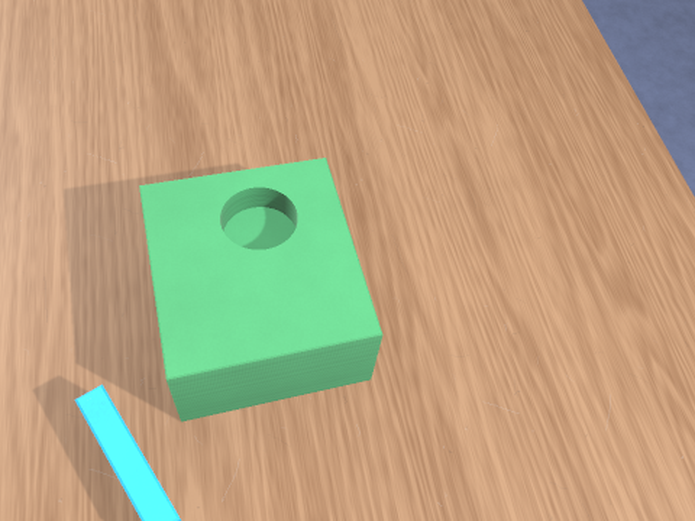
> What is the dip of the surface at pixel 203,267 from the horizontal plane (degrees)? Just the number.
0
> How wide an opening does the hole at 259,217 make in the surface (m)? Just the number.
0.030
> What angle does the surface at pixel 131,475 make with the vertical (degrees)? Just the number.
90
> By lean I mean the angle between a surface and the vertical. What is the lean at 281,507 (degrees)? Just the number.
90
